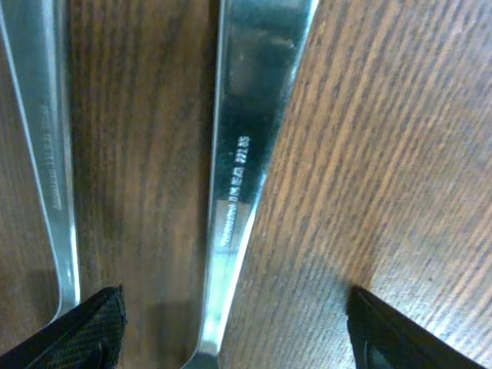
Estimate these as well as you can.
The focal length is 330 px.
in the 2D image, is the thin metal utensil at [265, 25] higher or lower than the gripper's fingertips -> Higher.
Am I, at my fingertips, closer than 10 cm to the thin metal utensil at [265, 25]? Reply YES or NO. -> YES.
